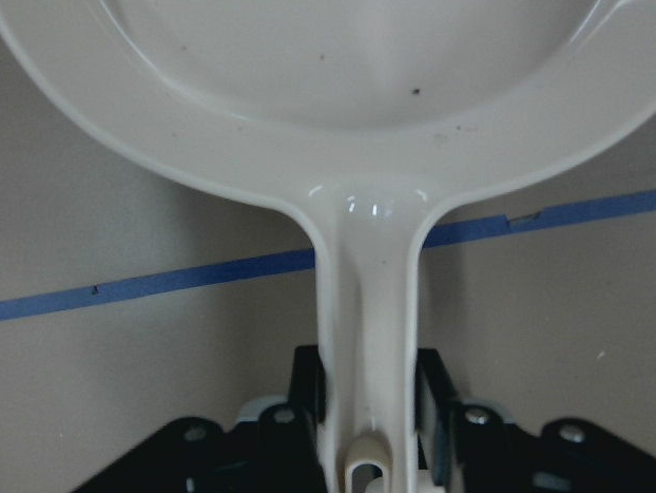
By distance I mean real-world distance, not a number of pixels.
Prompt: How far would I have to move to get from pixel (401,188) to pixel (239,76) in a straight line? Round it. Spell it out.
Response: eight centimetres

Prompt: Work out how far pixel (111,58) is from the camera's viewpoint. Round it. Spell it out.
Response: seventeen centimetres

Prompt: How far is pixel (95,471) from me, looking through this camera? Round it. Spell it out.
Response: twenty-six centimetres

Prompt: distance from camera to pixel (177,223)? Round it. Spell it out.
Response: twenty-two centimetres

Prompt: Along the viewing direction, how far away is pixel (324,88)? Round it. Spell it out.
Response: nineteen centimetres

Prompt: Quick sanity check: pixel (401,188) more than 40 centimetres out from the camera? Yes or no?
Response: no

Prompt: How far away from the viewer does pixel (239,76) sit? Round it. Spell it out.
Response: nineteen centimetres

